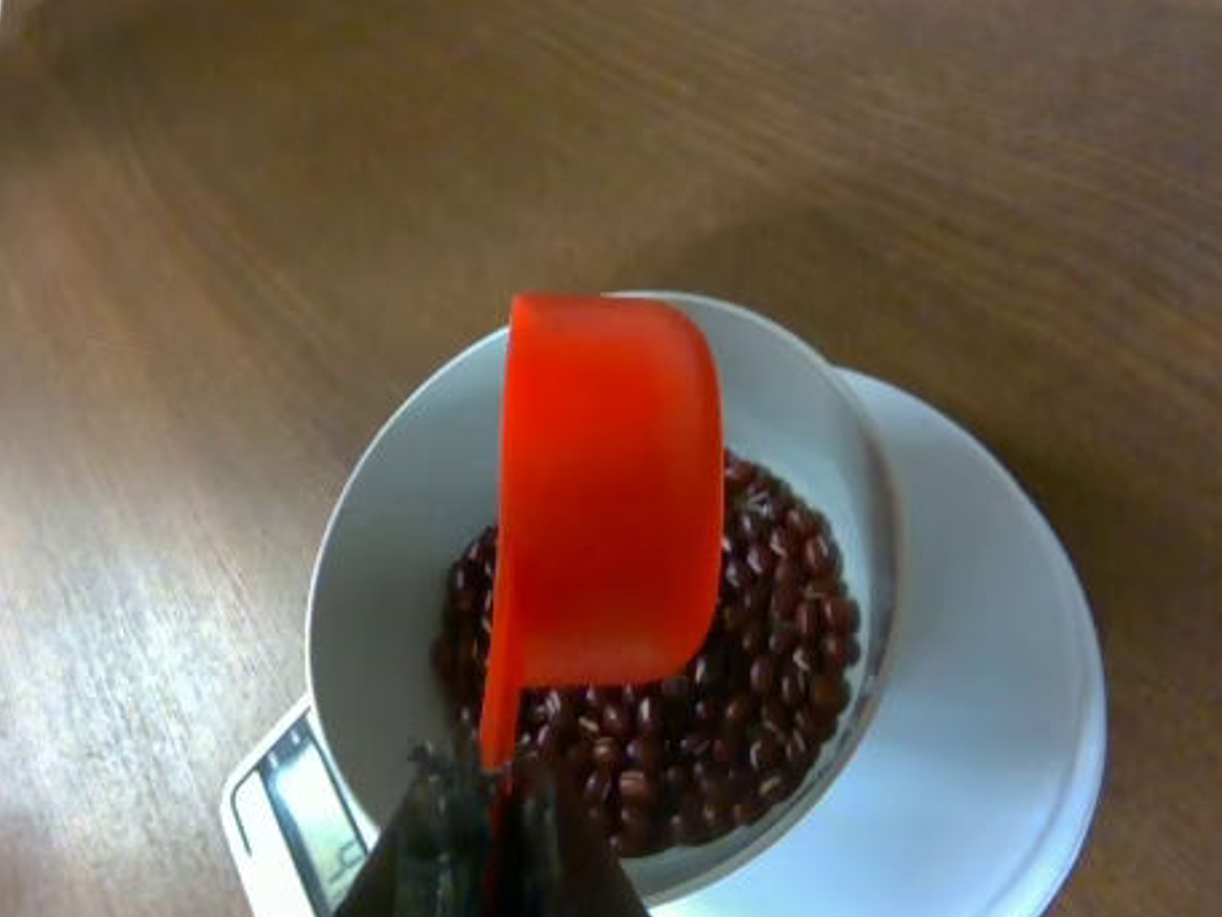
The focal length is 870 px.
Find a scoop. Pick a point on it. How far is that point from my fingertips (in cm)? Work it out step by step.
Where the fingertips would meet: at (505, 790), depth ≈ 9.5 cm
Scoop: at (612, 414), depth ≈ 10.4 cm
Ahead = object depth − fingertip depth = 10.4 − 9.5 = 0.9 cm
Right of the fingertips ≈ 1.3 cm
Down from the fingertips ≈ -4.2 cm
Straight-line distance = √(ahead² + right² + down²) = √(0.9² + 1.3² + (-4.2)²) = 4.5 cm
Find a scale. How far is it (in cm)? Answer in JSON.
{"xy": [923, 862], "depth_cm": 15.7}
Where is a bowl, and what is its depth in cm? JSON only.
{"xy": [416, 508], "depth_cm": 20.8}
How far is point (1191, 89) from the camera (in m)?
0.24
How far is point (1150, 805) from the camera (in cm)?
17.6
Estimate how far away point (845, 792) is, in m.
0.17
